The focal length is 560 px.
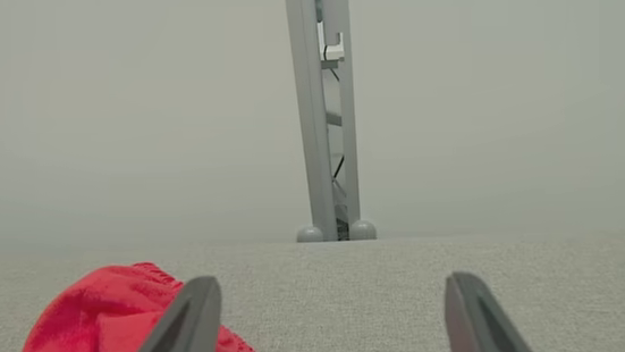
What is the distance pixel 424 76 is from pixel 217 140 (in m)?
0.28

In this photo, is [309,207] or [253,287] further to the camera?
[309,207]

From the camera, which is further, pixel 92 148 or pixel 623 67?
pixel 92 148

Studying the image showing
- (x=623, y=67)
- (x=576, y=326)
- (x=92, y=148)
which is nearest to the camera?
(x=576, y=326)

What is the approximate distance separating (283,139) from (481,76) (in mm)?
268

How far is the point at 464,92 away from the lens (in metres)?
0.73

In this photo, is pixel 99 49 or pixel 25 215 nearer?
pixel 99 49

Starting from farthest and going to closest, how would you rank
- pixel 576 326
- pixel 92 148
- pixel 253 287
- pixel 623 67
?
1. pixel 92 148
2. pixel 623 67
3. pixel 253 287
4. pixel 576 326

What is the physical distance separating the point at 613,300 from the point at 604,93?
1.356ft

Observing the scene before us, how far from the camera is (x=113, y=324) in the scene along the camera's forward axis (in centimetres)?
23.7

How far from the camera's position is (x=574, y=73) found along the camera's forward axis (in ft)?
2.31

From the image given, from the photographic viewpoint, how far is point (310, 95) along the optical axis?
742 millimetres

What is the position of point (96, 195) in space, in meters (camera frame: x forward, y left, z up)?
(0.802, 0.308, -0.030)

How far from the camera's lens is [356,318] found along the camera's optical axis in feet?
1.23

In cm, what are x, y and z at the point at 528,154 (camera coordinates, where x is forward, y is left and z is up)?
(74.9, -28.8, 2.7)

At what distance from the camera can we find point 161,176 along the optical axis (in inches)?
31.02

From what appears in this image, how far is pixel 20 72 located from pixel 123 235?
0.824ft

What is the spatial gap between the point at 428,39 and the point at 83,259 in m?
0.47

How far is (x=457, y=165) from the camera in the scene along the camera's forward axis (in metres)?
0.76

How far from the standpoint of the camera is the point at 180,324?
9.2 cm

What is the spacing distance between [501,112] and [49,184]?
0.63 m

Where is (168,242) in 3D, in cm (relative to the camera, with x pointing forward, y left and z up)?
(82.4, 21.4, -9.9)

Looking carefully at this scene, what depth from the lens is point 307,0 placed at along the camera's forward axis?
70.3 centimetres
